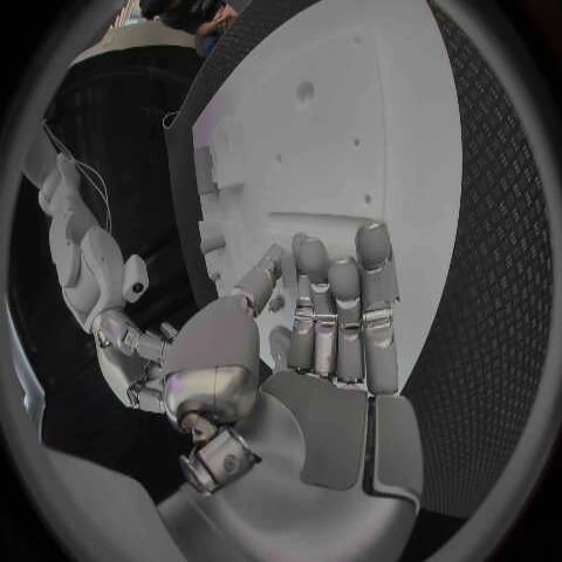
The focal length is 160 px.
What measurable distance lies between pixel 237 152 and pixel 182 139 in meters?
0.286

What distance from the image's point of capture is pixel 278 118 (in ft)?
0.368

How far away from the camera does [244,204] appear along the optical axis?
186mm

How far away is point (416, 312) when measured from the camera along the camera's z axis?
0.303 ft

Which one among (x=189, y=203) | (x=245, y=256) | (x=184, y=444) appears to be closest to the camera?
(x=245, y=256)

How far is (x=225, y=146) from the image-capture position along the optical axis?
0.153 metres

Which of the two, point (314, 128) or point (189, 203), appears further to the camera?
point (189, 203)

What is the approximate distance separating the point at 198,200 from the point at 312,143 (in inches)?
11.49

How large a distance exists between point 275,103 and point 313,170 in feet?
0.219

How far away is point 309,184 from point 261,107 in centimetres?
8.7

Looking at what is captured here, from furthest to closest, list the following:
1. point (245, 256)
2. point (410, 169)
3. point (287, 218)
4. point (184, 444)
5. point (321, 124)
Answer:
point (184, 444) > point (245, 256) > point (287, 218) > point (321, 124) > point (410, 169)

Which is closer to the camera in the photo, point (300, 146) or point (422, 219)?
point (422, 219)

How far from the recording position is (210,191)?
20.8 cm

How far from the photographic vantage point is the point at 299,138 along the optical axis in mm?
106

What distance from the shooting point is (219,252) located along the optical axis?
0.257 m

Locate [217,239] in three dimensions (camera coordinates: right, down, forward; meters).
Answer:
(-0.096, -0.049, 0.218)

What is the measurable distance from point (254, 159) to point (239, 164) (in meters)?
0.025

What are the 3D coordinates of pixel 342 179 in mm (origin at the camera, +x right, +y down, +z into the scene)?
(40, -55, 96)

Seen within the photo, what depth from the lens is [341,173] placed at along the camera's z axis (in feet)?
0.311

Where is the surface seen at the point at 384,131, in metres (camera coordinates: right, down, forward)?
(0.061, -0.072, 0.069)

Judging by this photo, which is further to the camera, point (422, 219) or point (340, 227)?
point (340, 227)

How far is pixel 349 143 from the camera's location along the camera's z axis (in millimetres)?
83

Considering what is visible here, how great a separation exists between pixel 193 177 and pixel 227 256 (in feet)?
0.618
